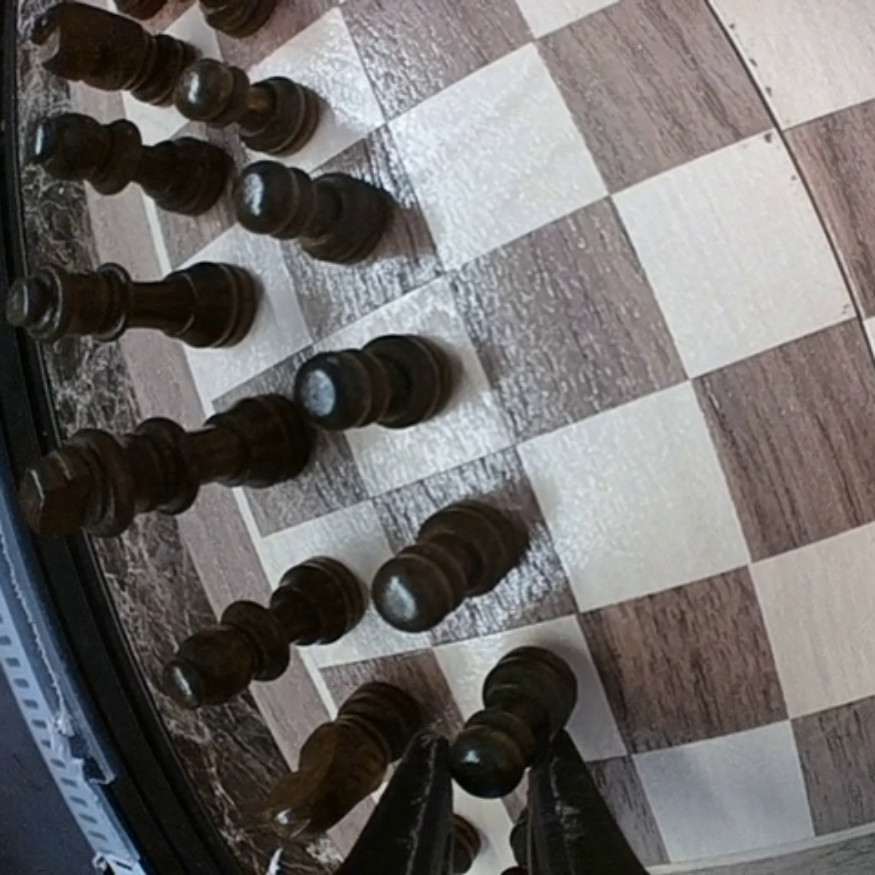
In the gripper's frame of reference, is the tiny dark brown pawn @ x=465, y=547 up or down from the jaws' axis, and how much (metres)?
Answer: up: 0.032 m
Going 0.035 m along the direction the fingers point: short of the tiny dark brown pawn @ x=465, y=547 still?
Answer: no
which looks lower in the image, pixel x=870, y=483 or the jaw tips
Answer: the jaw tips
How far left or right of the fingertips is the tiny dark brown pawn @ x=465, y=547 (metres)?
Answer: left: 0.004 m
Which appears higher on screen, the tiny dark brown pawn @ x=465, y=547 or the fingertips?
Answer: the tiny dark brown pawn @ x=465, y=547
